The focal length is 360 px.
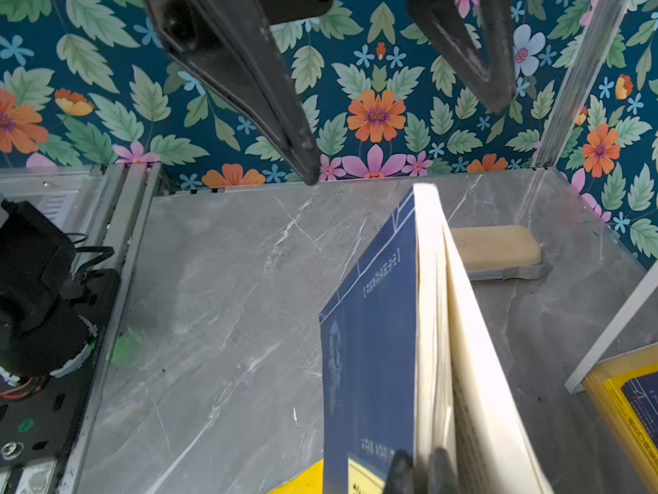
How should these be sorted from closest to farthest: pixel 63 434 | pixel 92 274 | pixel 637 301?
pixel 637 301 < pixel 63 434 < pixel 92 274

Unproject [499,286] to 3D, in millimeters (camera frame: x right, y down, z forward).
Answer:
(239, 51, 463)

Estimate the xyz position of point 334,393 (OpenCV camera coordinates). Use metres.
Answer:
(0.005, 0.079, 0.208)

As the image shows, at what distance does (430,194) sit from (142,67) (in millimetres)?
583

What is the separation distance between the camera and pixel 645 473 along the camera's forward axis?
26.0cm

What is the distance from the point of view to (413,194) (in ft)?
0.359

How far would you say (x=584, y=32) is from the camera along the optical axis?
22.28 inches

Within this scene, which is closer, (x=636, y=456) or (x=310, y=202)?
(x=636, y=456)

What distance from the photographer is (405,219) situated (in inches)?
4.50

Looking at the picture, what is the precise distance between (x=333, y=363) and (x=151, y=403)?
10.16 inches

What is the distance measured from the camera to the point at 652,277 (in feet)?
0.770

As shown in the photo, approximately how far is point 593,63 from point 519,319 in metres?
0.485

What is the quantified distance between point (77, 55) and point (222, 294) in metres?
0.348

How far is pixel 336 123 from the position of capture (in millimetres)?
645

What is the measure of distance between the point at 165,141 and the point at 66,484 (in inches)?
17.61

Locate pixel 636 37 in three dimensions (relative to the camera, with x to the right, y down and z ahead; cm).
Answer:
(49.1, -32.1, 49.2)

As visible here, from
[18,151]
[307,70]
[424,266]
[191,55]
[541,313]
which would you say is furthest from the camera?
[18,151]

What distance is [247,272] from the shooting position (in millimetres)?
502

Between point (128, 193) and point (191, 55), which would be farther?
point (128, 193)

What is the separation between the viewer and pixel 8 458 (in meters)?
0.357

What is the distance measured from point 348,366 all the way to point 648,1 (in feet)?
2.285

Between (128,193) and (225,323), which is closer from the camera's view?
(225,323)

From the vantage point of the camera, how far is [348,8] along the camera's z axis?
0.537 meters
